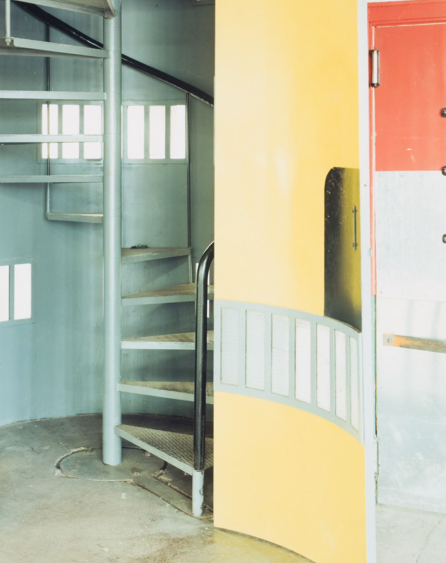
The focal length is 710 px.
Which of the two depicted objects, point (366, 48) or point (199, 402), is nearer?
point (366, 48)

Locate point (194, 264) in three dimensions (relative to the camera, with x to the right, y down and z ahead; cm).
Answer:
(-20, -12, 509)

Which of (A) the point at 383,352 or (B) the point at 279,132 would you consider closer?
(B) the point at 279,132

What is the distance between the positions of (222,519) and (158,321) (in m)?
1.92

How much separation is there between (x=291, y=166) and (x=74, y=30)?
219 centimetres

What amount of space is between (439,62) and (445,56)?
4 cm

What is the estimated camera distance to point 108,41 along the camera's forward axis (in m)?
4.11

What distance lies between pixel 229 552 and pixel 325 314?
3.95 feet

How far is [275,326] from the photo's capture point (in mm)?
3333

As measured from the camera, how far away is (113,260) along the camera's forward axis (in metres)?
4.26

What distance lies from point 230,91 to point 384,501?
90.7 inches

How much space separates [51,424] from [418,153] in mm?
3149

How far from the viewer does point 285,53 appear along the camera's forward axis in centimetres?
315

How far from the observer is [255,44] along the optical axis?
325cm

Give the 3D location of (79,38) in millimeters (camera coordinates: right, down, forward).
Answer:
(-955, -1609, 4648)

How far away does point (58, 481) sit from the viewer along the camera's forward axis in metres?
4.11

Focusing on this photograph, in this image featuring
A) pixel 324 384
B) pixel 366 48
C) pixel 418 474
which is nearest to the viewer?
pixel 366 48

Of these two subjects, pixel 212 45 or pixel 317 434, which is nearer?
pixel 317 434

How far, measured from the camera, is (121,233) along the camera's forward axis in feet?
16.7

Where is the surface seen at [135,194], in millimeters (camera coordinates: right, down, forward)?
(-634, -634, 5117)

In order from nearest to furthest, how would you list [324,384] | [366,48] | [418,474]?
[366,48], [324,384], [418,474]

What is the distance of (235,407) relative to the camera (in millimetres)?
3486

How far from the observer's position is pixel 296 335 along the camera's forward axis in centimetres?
327
